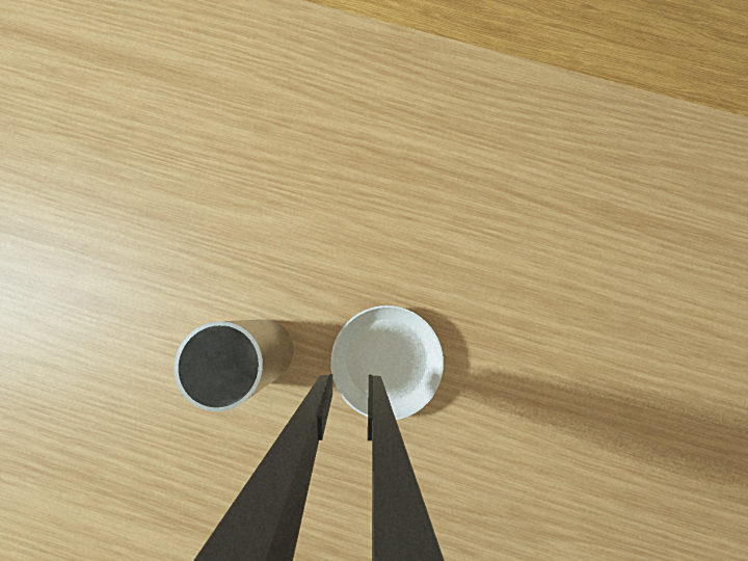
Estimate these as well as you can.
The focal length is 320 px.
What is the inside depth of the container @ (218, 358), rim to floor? 60 mm
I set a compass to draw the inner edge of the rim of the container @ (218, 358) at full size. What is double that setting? 41 mm
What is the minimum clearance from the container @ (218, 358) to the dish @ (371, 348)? 28 mm
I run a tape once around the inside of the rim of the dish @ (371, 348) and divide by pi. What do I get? 71 mm
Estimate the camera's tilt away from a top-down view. 6°
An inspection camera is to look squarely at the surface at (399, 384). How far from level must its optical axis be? 90°
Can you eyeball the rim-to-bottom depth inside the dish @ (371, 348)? 10 mm
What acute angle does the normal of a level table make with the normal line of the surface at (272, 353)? 90°
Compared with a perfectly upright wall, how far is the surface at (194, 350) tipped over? 0°
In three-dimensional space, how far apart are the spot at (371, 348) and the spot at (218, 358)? 98 mm
